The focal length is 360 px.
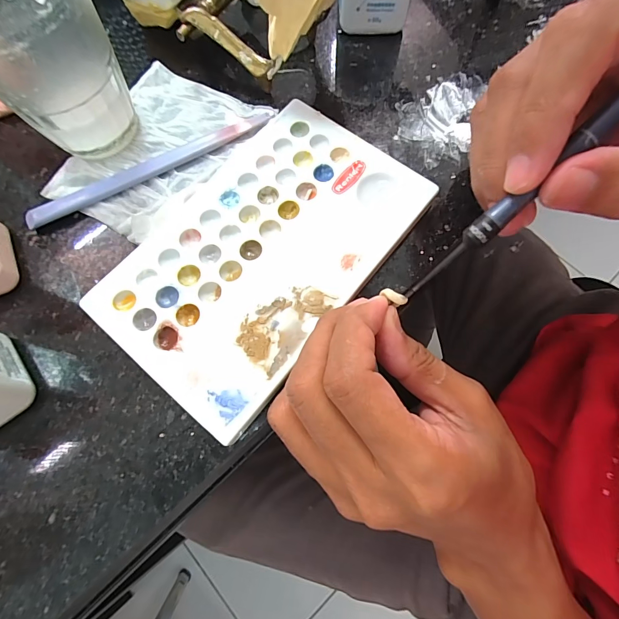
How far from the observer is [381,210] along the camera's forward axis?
17.4 centimetres

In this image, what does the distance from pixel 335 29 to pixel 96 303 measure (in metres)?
0.214

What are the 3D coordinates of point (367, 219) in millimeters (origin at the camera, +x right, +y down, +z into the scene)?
(28, -44, 172)

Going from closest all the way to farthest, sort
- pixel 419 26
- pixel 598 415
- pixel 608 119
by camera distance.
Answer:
1. pixel 608 119
2. pixel 419 26
3. pixel 598 415

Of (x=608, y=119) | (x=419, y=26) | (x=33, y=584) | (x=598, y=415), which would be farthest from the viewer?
(x=598, y=415)

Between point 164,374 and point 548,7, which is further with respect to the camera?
point 548,7

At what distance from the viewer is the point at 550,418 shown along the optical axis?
29.8 cm

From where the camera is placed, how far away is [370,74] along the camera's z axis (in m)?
0.213

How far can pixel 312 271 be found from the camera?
16.3 cm

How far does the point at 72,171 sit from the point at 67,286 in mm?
66

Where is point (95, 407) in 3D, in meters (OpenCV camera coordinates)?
(-0.094, 0.043, 0.156)

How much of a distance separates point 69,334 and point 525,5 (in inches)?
13.05

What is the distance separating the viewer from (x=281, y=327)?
155 millimetres

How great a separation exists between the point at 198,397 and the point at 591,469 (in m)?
0.293

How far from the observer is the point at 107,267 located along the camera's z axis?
0.582 feet

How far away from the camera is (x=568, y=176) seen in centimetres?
11.1

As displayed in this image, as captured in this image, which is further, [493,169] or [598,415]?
[598,415]

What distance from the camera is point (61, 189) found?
0.189 metres

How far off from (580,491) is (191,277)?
0.310 m

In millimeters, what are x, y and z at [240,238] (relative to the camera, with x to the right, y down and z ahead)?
(-33, -34, 170)

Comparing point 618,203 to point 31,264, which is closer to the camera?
point 618,203

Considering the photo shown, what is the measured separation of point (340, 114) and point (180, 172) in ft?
0.315

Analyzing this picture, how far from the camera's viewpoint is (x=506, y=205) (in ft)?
0.408
